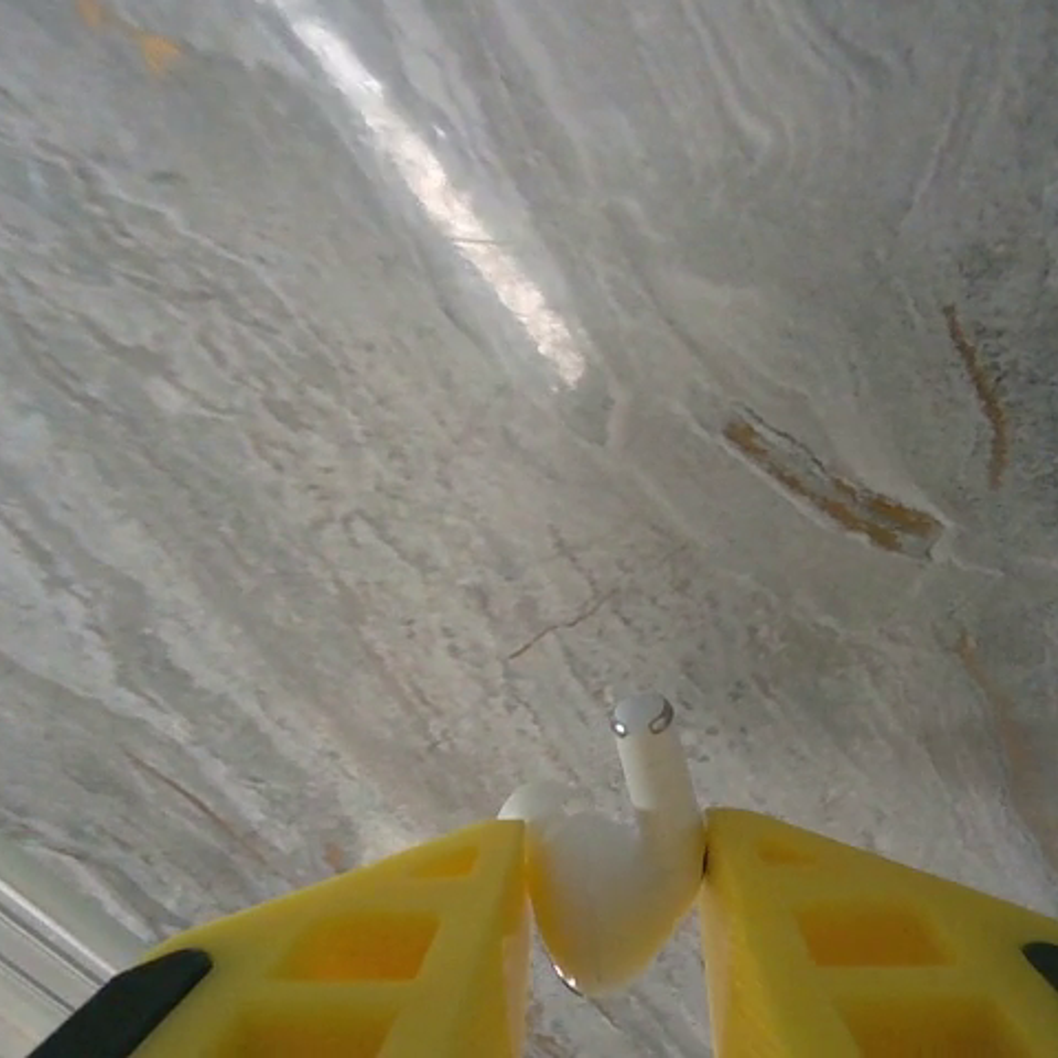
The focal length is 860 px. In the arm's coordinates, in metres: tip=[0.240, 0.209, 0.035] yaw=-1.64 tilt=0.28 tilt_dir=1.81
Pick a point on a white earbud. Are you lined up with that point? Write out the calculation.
White earbud: pixel (644, 776)
Going straight down, the gripper lands at: (617, 855)
Offset right in the image ≈ 0.003 m
Offset up in the image ≈ 0.012 m
Image right, in the arm's axes = (cos(yaw), sin(yaw)) = (cos(-1.64), sin(-1.64)) = (-0.069, -0.998)
Image up, in the arm's axes = (-sin(yaw), cos(yaw)) = (0.998, -0.069)
Move = offset right × image right + offset up × image up = 0.003 × (-0.069, -0.998) + 0.012 × (0.998, -0.069) = (0.012, -0.004) m
Goal = tip + move = (0.240, 0.209) + (0.012, -0.004) = (0.252, 0.205) m
Length of the move = √(0.012² + (-0.004)²) = 0.013 m
Lined up (within 0.02 m)? 0.013 < 0.02, so yes
